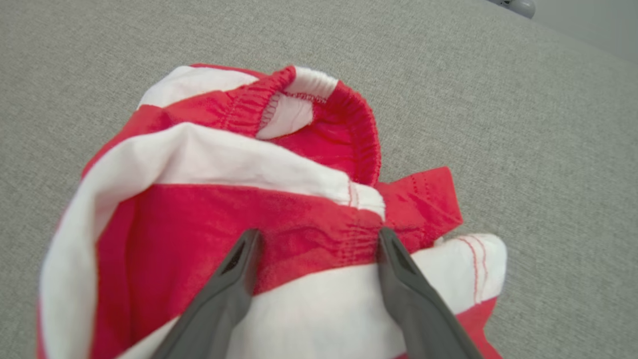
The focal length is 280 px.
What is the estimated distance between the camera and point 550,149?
169mm

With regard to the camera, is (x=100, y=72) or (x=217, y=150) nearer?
(x=217, y=150)

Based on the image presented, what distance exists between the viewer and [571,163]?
16.5 centimetres

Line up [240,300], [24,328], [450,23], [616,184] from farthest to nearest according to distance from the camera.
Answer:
[450,23], [616,184], [24,328], [240,300]

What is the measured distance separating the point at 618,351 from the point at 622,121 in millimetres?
152

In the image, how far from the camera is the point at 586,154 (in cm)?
16.9

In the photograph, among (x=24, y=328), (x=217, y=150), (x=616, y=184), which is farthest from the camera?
(x=616, y=184)

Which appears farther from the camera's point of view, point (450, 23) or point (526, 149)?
point (450, 23)

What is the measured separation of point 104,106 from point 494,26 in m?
0.28

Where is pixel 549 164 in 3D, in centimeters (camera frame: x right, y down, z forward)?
(13.3, -0.9, 16.3)

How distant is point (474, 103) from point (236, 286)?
17.7cm

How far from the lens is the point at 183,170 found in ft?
0.33

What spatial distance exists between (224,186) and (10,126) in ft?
0.55

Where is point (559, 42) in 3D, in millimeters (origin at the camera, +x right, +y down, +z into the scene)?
(190, -109, 231)

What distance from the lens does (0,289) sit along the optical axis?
0.12m

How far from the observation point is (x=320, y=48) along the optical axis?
19.6cm

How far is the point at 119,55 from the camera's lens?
0.614 ft

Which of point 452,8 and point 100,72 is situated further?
point 452,8

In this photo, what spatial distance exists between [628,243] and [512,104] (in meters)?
0.10

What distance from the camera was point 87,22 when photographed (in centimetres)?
20.3

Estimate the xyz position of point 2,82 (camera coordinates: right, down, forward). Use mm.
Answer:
(-209, -65, 178)

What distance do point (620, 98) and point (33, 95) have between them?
1.292 feet

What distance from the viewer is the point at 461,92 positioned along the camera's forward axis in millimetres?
185
